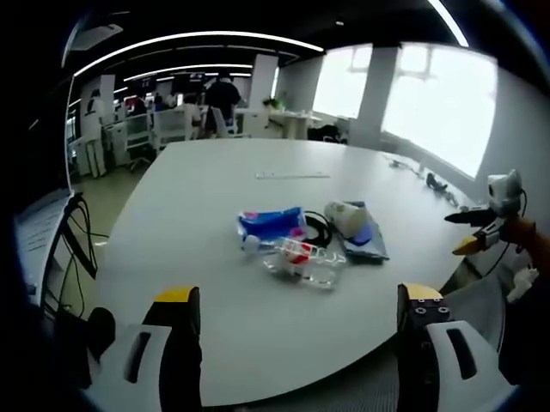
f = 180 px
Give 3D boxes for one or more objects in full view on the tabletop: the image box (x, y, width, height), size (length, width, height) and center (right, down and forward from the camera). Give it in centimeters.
clear plastic bottle: [242, 236, 104, 52]; [17.3, 5.4, 5.6]; [2.8, 9.0, 30.4] cm

